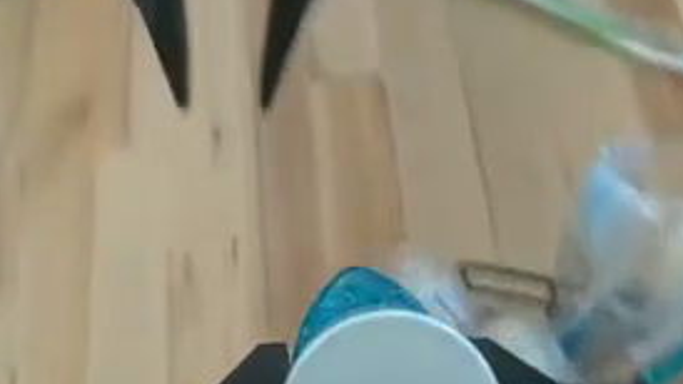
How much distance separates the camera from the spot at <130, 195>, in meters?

approximately 0.460 m

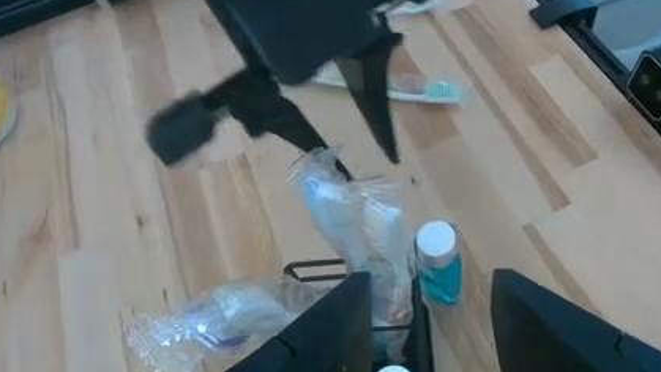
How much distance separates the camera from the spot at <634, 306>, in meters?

approximately 0.326 m

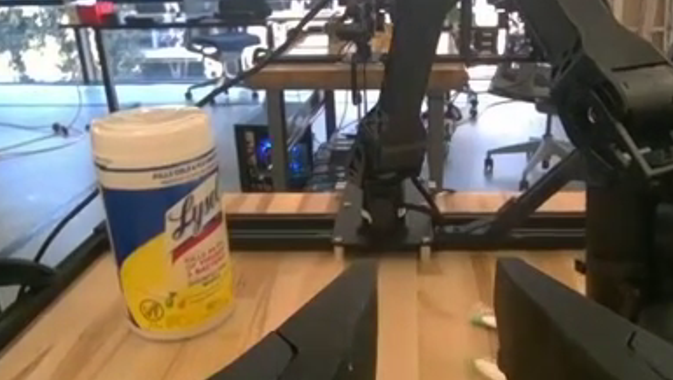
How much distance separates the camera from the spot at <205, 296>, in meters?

approximately 0.570 m

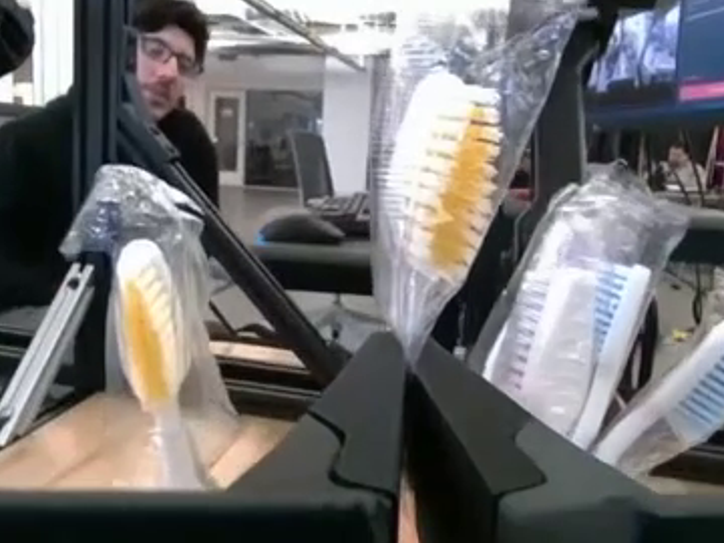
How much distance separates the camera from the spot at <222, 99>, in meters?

approximately 4.649 m

